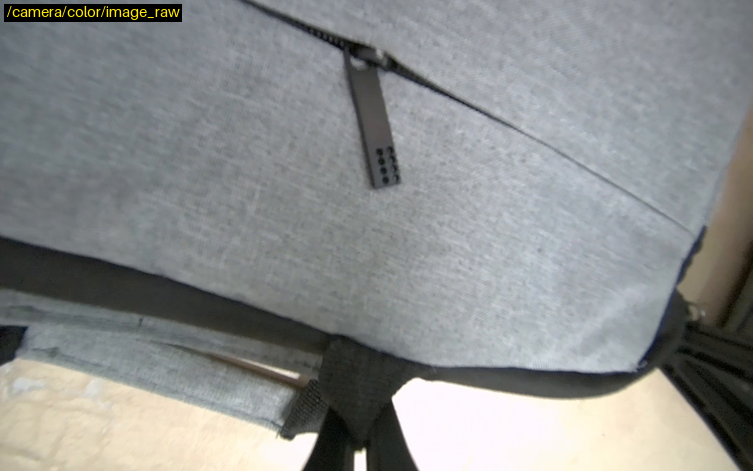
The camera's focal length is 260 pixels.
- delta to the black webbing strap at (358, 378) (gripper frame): Left 3 millimeters, up 12 millimeters, back 9 millimeters.
